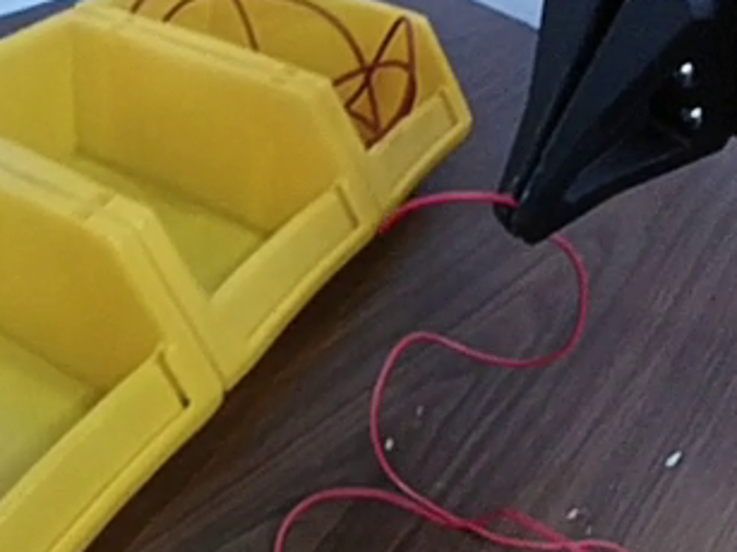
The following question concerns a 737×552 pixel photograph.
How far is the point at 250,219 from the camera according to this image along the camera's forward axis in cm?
37.0

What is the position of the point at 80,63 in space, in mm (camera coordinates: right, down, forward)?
(-135, -104, 363)

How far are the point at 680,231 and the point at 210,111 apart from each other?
28.2 centimetres

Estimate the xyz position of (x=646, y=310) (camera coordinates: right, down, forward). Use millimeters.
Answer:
(141, 15, 394)

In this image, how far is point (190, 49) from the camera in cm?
34.7

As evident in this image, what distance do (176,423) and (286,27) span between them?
27.3cm

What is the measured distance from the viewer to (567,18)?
0.212 meters

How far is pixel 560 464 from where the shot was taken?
1.010 ft

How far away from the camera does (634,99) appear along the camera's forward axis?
0.202m

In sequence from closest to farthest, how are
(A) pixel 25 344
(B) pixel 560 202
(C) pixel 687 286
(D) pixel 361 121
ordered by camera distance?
(B) pixel 560 202, (A) pixel 25 344, (C) pixel 687 286, (D) pixel 361 121

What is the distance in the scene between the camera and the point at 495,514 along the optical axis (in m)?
0.284

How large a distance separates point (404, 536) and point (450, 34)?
1.468ft

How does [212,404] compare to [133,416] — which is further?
[212,404]

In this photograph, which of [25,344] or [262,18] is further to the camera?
[262,18]

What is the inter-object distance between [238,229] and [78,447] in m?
0.172

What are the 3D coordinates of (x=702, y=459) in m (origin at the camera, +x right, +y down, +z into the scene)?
(0.146, 0.075, 0.325)

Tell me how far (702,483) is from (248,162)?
0.240m

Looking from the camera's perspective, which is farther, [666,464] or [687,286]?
[687,286]

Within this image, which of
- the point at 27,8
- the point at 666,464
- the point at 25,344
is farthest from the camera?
the point at 27,8

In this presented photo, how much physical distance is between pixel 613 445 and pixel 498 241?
0.431 ft

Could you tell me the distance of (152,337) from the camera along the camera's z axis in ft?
0.818

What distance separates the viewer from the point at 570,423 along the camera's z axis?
32.5 cm

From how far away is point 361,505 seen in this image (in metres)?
0.276
